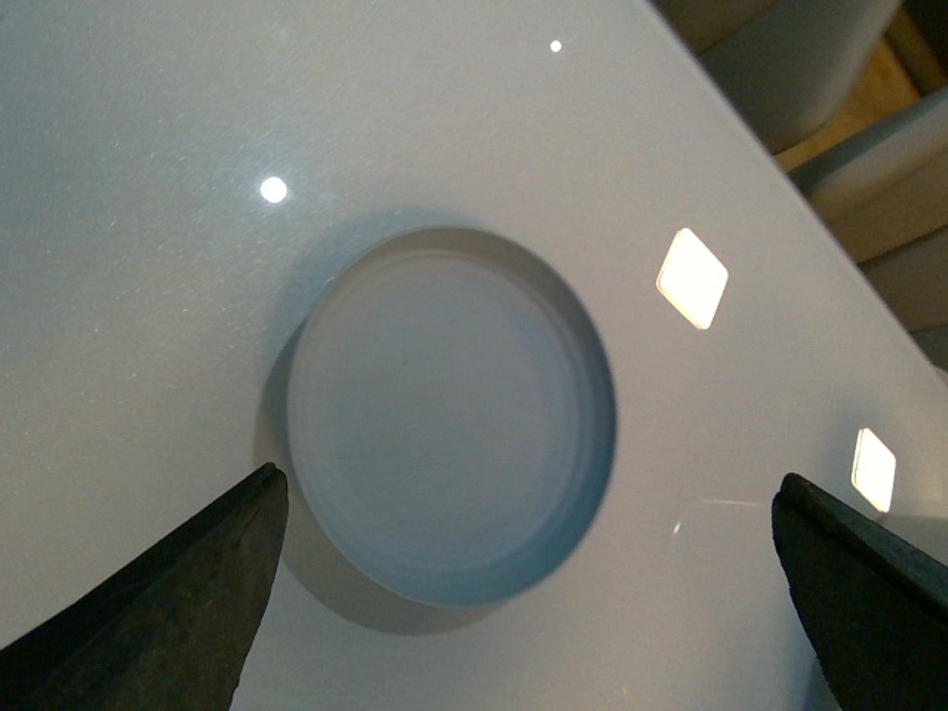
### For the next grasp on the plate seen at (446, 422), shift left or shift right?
left

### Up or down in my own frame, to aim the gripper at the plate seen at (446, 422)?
down

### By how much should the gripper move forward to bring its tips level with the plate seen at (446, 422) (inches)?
7.5 in

